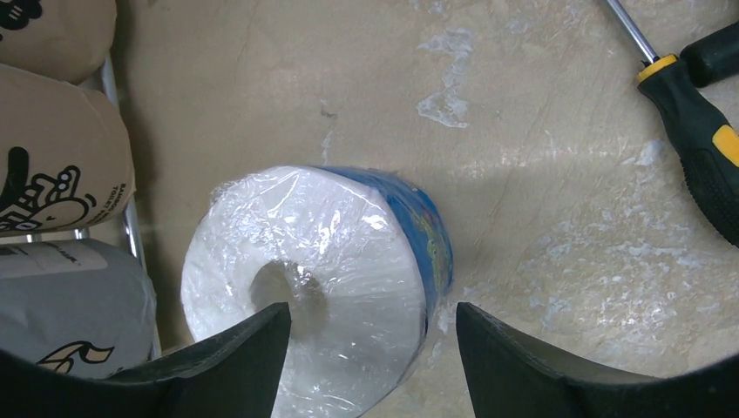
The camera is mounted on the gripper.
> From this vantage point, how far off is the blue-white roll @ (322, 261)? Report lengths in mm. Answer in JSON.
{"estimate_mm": 146}
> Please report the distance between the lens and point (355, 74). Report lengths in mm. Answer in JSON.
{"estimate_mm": 245}
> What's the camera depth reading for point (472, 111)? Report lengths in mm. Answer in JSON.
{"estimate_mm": 224}
